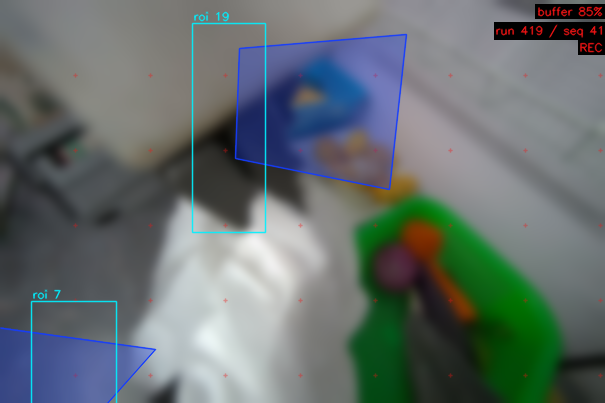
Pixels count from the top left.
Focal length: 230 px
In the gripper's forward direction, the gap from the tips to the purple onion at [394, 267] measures 20.5 centimeters.
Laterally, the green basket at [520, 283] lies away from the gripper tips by 29.5 centimeters right.
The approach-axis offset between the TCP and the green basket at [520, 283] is 18.4 centimeters.
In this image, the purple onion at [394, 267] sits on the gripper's right.
